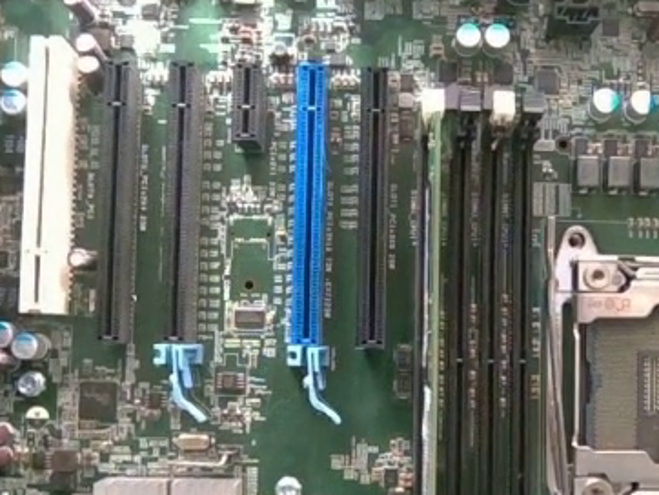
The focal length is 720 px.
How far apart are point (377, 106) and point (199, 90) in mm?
58

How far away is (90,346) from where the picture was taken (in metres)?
0.24

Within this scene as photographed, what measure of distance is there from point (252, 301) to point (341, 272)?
0.100 ft

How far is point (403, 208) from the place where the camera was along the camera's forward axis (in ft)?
0.78

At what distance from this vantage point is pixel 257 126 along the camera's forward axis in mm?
237

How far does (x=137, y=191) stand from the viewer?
0.805ft

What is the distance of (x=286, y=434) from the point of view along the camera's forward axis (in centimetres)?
23.0

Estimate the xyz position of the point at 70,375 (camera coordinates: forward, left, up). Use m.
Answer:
(0.238, 0.083, -0.042)

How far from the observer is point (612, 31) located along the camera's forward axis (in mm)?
243

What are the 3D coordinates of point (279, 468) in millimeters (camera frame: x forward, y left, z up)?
(229, 16, -71)

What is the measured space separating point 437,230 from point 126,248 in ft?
0.33

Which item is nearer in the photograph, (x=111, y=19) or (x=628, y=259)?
(x=628, y=259)

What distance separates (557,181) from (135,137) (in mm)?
139

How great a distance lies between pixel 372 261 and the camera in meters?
0.23

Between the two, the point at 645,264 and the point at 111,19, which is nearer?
the point at 645,264

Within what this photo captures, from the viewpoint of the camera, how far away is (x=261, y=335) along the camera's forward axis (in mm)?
236

